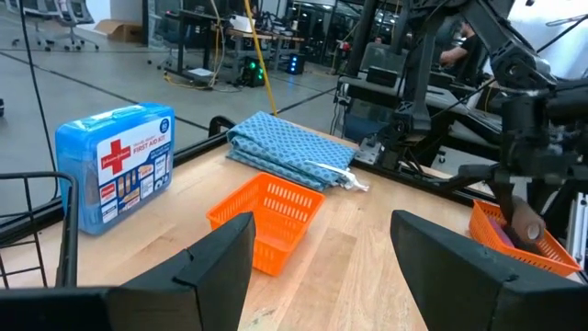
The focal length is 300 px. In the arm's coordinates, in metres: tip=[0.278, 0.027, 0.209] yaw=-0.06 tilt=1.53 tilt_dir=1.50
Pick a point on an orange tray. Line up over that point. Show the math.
Orange tray: pixel (285, 203)
Where the gripper would land: below the picture
Gap right in the picture ≈ 0.012 m
Gap up in the picture ≈ 0.331 m
Picture right, in the arm's axes = (cos(yaw), sin(yaw)) = (cos(-0.06), sin(-0.06)) = (0.998, -0.060)
Picture up, in the arm's axes = (-sin(yaw), cos(yaw)) = (0.060, 0.998)
Move = gap right × picture right + gap up × picture up = 0.012 × (0.998, -0.060) + 0.331 × (0.060, 0.998) = (0.032, 0.330) m
Target = tip + move = (0.278, 0.027) + (0.032, 0.330) = (0.310, 0.357) m
Distance to move = √(0.032² + 0.330²) = 0.332 m
Lined up before moving (within 0.02 m)? 0.332 ≥ 0.02, so no
